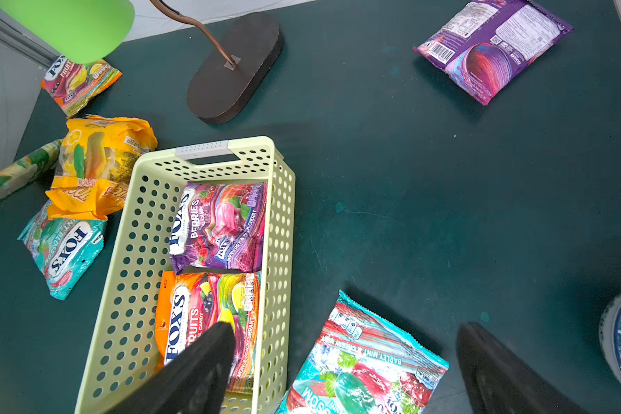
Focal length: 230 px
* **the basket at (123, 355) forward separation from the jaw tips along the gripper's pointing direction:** 12.1 cm.
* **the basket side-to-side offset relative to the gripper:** Left by 28.0 cm.
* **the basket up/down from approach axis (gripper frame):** Down by 20.7 cm.
